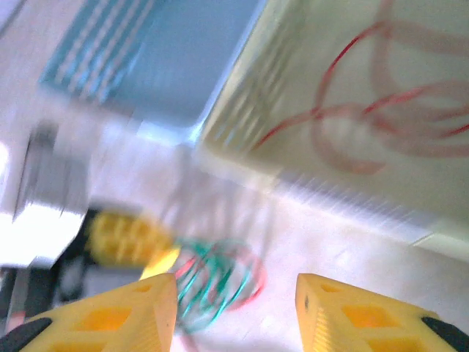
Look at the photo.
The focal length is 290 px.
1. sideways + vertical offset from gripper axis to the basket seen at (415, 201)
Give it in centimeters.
Right 14 centimeters and down 4 centimeters.
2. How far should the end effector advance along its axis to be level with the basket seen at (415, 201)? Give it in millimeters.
Around 117 millimeters.
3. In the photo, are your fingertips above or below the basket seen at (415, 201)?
Below.
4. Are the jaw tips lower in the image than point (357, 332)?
No.
